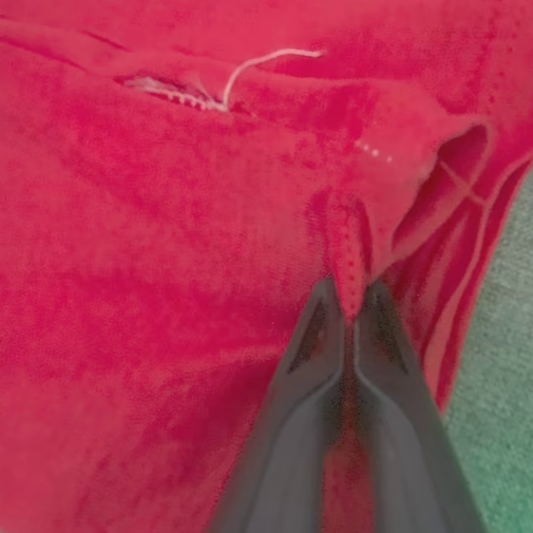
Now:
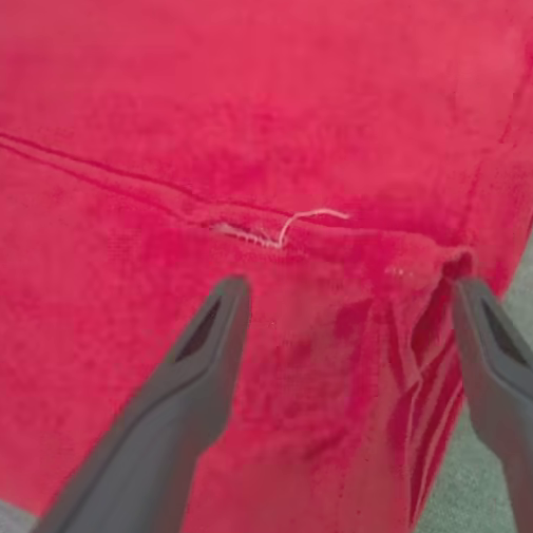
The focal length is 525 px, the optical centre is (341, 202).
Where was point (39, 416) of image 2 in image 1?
out of view
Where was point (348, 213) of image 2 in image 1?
[322, 51]
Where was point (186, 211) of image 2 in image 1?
[98, 63]
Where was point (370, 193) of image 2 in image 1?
[349, 18]
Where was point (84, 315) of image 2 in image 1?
out of view
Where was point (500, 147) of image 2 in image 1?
out of view
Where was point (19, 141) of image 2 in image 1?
out of view
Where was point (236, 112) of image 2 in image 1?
out of view
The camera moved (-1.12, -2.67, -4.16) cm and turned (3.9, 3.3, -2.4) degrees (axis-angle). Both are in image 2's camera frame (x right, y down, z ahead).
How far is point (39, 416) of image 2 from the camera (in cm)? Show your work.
In image 1: out of view, so can't triangulate
Depth by eye ≈ 13.4 cm
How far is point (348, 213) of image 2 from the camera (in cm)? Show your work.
In image 1: (322, 51)
Lens distortion: small
With the camera's turn undone = (322, 51) rotated by (-3.9, -3.3, 2.4) degrees = (298, 87)
Parallax in y = 87 − 213 = -126 px
Pixels from centre = 87 − 202 = -115 px
Depth = (focal length × move down − pixels from centre × move ahead) ÷ parallax = (525 × (-2.67) − (-115) × (-4.16)) ÷ (-126) = (-1401.75 − 478.4) ÷ (-126) = -1880.15 ÷ (-126) = 14.9 cm
